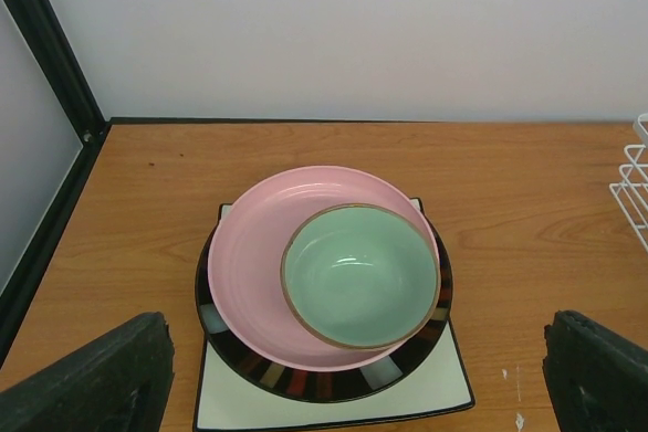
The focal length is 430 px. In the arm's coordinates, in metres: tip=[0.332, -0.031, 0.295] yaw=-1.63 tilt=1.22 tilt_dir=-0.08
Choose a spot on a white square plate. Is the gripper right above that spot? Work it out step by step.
White square plate: pixel (425, 402)
Going straight down, the gripper lands: below the picture
Error right in the picture ≈ 0.071 m
Error up in the picture ≈ 0.073 m
Picture right, in the arm's axes = (cos(yaw), sin(yaw)) = (cos(-1.63), sin(-1.63)) = (-0.059, -0.998)
Picture up, in the arm's axes = (-sin(yaw), cos(yaw)) = (0.998, -0.059)
Move = error right × picture right + error up × picture up = 0.071 × (-0.059, -0.998) + 0.073 × (0.998, -0.059) = (0.069, -0.075) m
New position = tip + move = (0.332, -0.031) + (0.069, -0.075) = (0.401, -0.106) m
Distance to move = √(0.069² + (-0.075)²) = 0.102 m
Lined up (within 0.02 m)? 0.102 ≥ 0.02, so no
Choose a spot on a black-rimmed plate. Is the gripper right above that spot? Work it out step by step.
Black-rimmed plate: pixel (331, 382)
Going straight down, the gripper lands: below the picture
Error right in the picture ≈ -0.003 m
Error up in the picture ≈ 0.078 m
Picture right, in the arm's axes = (cos(yaw), sin(yaw)) = (cos(-1.63), sin(-1.63)) = (-0.059, -0.998)
Picture up, in the arm's axes = (-sin(yaw), cos(yaw)) = (0.998, -0.059)
Move = error right × picture right + error up × picture up = -0.003 × (-0.059, -0.998) + 0.078 × (0.998, -0.059) = (0.078, -0.002) m
New position = tip + move = (0.332, -0.031) + (0.078, -0.002) = (0.410, -0.033) m
Distance to move = √(0.078² + (-0.002)²) = 0.078 m
Lined up (within 0.02 m)? 0.078 ≥ 0.02, so no
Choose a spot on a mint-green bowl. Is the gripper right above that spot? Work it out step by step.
Mint-green bowl: pixel (359, 275)
Going straight down, the gripper lands: below the picture
Error right in the picture ≈ 0.018 m
Error up in the picture ≈ 0.156 m
Picture right, in the arm's axes = (cos(yaw), sin(yaw)) = (cos(-1.63), sin(-1.63)) = (-0.059, -0.998)
Picture up, in the arm's axes = (-sin(yaw), cos(yaw)) = (0.998, -0.059)
Move = error right × picture right + error up × picture up = 0.018 × (-0.059, -0.998) + 0.156 × (0.998, -0.059) = (0.155, -0.027) m
New position = tip + move = (0.332, -0.031) + (0.155, -0.027) = (0.487, -0.058) m
Distance to move = √(0.155² + (-0.027)²) = 0.157 m
Lined up (within 0.02 m)? 0.157 ≥ 0.02, so no
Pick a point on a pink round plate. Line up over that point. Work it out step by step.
Pink round plate: pixel (248, 267)
Going straight down, the gripper lands: below the picture
Error right in the picture ≈ -0.079 m
Error up in the picture ≈ 0.173 m
Picture right, in the arm's axes = (cos(yaw), sin(yaw)) = (cos(-1.63), sin(-1.63)) = (-0.059, -0.998)
Picture up, in the arm's axes = (-sin(yaw), cos(yaw)) = (0.998, -0.059)
Move = error right × picture right + error up × picture up = -0.079 × (-0.059, -0.998) + 0.173 × (0.998, -0.059) = (0.177, 0.069) m
New position = tip + move = (0.332, -0.031) + (0.177, 0.069) = (0.509, 0.038) m
Distance to move = √(0.177² + 0.069²) = 0.190 m
Lined up before the move (within 0.02 m)? 0.190 ≥ 0.02, so no
